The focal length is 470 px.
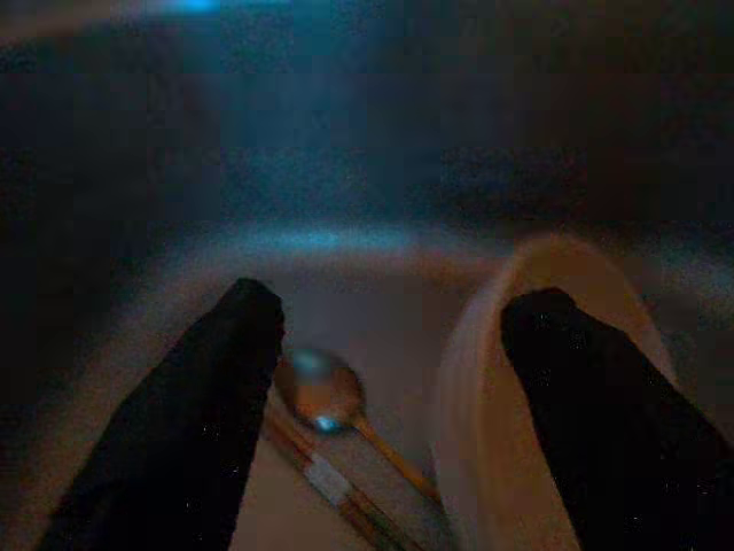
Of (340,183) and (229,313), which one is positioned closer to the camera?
(229,313)

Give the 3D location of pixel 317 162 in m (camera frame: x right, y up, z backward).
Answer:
(-0.027, 0.061, -0.274)

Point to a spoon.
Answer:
[320, 396]

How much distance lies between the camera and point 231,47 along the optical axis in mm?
234

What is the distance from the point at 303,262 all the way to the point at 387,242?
5.6 cm

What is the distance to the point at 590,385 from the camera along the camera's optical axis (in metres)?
0.075

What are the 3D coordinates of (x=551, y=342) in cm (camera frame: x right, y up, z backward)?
(3.6, -1.5, -8.6)

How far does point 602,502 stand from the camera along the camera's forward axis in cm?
7.0

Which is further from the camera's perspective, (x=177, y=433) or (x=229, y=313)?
(x=229, y=313)

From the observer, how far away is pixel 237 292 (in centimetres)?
9.6

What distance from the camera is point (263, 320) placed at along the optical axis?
0.308ft

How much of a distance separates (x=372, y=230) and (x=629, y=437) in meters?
0.236

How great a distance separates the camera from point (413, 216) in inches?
11.27

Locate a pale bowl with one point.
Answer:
(505, 380)

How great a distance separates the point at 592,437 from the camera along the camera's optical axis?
0.243 ft

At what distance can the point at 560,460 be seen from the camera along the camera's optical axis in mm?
81

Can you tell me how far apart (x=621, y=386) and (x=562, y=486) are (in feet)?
0.074

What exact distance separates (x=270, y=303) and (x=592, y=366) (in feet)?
0.211

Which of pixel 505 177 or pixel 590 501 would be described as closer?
pixel 590 501
